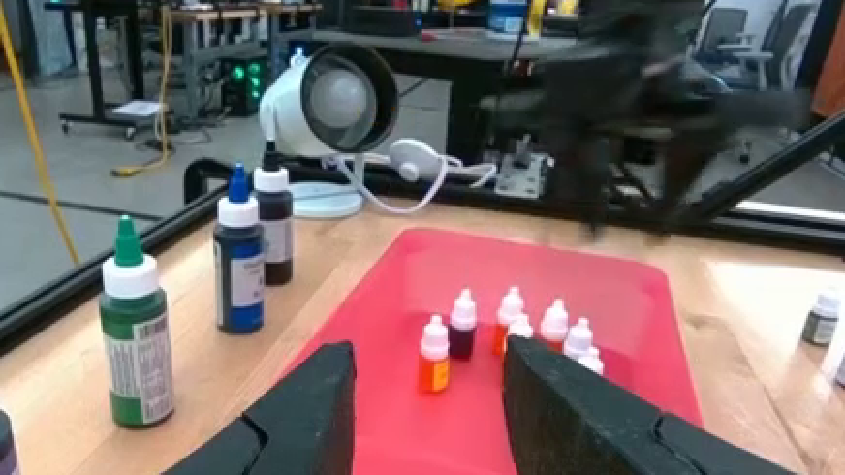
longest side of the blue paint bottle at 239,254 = 12 cm
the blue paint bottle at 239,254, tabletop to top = 10 cm
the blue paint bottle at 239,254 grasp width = 3 cm
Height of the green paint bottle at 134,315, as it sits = 10 cm
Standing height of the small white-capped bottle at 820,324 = 3 cm
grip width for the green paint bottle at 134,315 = 3 cm
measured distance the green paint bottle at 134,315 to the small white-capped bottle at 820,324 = 49 cm
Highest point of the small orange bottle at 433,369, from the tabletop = 4 cm
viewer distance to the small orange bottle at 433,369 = 38 cm
